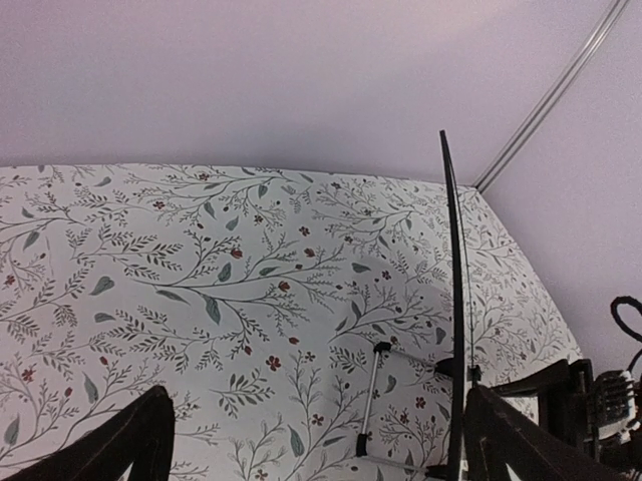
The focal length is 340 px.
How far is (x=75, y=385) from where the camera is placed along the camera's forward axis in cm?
24.9

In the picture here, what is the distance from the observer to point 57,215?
1.143 feet

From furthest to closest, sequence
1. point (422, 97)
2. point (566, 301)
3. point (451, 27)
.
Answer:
point (566, 301)
point (422, 97)
point (451, 27)

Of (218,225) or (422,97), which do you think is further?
(422,97)

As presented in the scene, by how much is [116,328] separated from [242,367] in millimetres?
140

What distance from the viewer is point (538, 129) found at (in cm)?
75.5

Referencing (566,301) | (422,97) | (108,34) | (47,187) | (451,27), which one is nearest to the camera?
(108,34)

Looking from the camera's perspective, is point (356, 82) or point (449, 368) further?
point (356, 82)

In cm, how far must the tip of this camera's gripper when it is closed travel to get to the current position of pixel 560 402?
27.8

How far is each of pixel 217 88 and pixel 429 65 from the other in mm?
360

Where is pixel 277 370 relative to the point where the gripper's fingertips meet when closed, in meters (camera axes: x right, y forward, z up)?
(-0.044, 0.259, -0.095)

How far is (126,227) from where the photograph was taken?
15.17 inches

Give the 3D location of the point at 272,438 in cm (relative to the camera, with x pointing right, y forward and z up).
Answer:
(-4.5, 29.9, -20.3)

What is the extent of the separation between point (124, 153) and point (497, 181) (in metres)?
0.92

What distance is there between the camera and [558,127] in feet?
2.31

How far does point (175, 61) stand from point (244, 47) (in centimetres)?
9.3

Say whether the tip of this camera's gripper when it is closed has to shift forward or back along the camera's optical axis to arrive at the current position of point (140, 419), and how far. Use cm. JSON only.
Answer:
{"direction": "back", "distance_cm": 2.0}

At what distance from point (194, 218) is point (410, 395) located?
0.37 meters

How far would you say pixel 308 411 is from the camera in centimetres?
33.3

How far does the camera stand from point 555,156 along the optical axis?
0.72 meters

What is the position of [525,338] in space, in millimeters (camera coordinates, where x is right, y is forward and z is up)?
(400, 557, -197)

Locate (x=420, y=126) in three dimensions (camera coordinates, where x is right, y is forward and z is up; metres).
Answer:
(0.207, 0.644, 0.219)

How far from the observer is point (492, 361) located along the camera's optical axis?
0.48 meters

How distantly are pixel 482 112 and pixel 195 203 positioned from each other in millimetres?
626

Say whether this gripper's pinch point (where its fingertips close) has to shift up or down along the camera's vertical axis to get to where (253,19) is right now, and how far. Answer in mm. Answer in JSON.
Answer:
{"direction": "up", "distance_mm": 326}

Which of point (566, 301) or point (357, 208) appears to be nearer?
point (357, 208)

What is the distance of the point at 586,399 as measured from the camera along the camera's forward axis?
207mm
